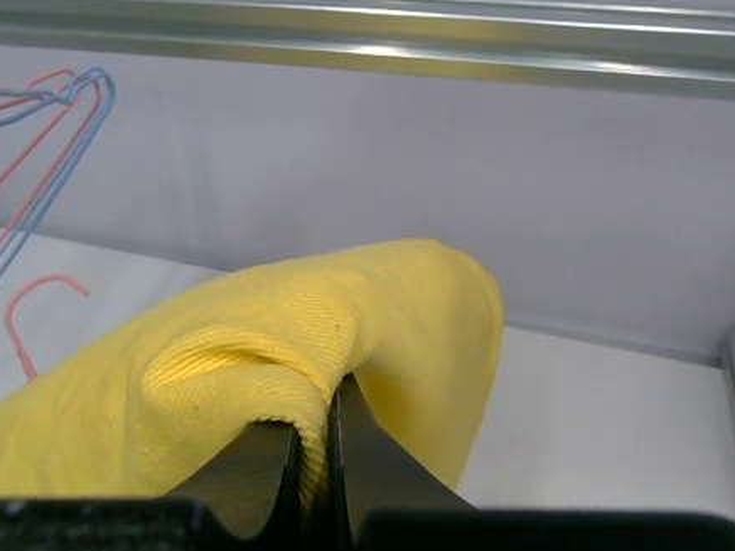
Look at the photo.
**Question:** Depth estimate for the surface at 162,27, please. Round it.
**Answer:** 34 cm

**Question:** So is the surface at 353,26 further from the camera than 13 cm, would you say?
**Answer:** Yes

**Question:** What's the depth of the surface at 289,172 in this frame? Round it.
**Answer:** 80 cm

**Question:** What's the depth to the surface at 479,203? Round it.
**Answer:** 76 cm

